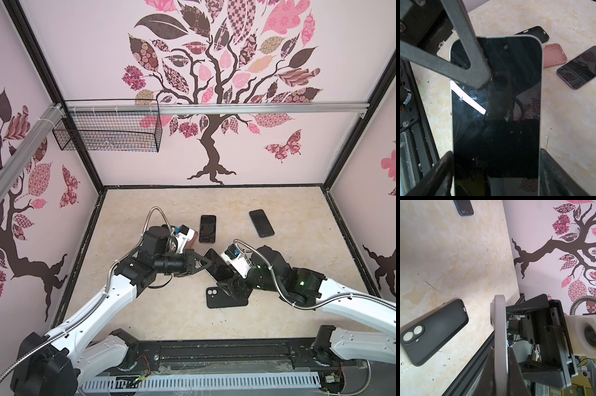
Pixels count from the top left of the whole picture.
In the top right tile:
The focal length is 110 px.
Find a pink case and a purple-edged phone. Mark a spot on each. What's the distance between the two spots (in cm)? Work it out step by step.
Pink case: pixel (554, 55), depth ≈ 33.8 cm
Purple-edged phone: pixel (586, 67), depth ≈ 29.7 cm
Difference in the image plane ≈ 7.9 cm
Depth difference = 33.8 - 29.7 = 4.1 cm
Distance = √(difference in the image plane² + depth difference²) = √(7.9² + 4.1²) = 8.9 cm
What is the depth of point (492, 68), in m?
0.084
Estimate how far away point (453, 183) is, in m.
0.090
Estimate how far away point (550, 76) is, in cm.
31.2
